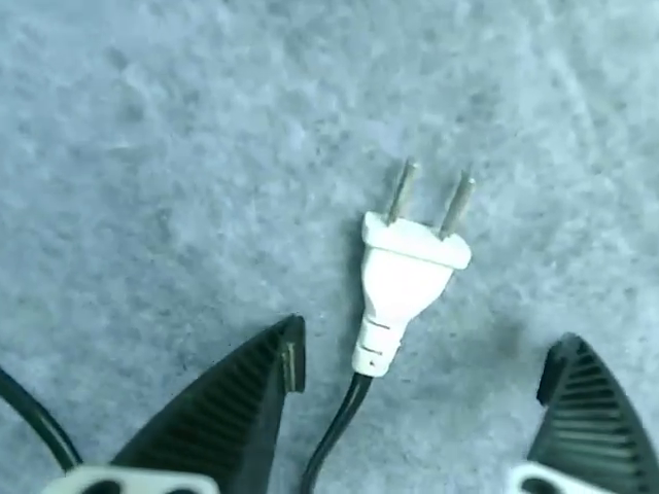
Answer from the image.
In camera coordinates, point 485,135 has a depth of 100 millimeters.
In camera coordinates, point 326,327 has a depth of 118 millimeters.
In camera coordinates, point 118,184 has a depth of 103 millimeters.
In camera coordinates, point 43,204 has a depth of 105 millimeters.
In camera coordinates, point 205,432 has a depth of 85 millimeters.
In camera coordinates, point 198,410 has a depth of 89 millimeters.
